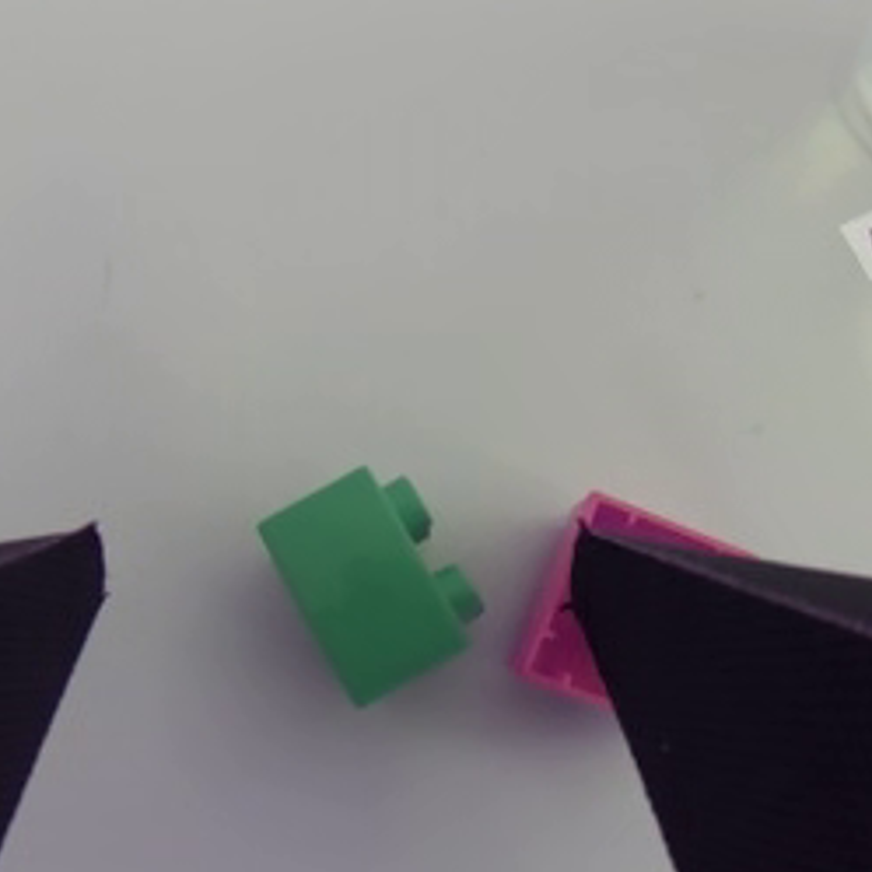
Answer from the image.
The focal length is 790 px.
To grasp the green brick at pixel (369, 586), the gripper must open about 20 mm.
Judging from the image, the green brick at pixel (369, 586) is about 33 mm long.
